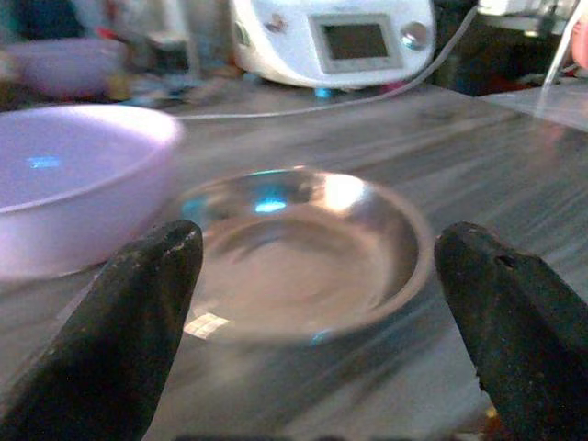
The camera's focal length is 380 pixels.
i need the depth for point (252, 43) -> 53.8 centimetres
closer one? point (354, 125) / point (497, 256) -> point (497, 256)
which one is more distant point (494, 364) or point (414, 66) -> point (414, 66)
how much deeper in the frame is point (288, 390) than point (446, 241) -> 5.7 centimetres
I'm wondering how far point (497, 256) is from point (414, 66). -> 54.6 centimetres
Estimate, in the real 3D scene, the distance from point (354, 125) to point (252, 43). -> 20.4 centimetres
